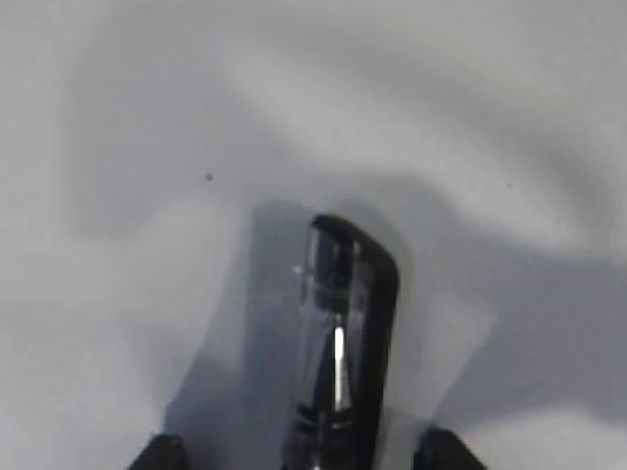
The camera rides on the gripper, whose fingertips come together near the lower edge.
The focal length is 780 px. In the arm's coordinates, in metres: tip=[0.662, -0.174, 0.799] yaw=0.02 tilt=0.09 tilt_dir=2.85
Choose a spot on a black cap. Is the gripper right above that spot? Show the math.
Black cap: pixel (334, 371)
Spot straight below the gripper: (297, 456)
Error right in the image ≈ 0.005 m
Error up in the image ≈ 0.018 m
Image right, in the arm's axes = (cos(yaw), sin(yaw)) = (cos(0.02), sin(0.02)) = (1.000, 0.020)
Image up, in the arm's axes = (-sin(yaw), cos(yaw)) = (-0.020, 1.000)
Move = error right × image right + error up × image up = 0.005 × (1.000, 0.020) + 0.018 × (-0.020, 1.000) = (0.005, 0.018) m
Target = tip + move = (0.662, -0.174) + (0.005, 0.018) = (0.667, -0.156) m
Length of the move = √(0.005² + 0.018²) = 0.019 m
Lined up (within 0.02 m)? 0.019 < 0.02, so yes
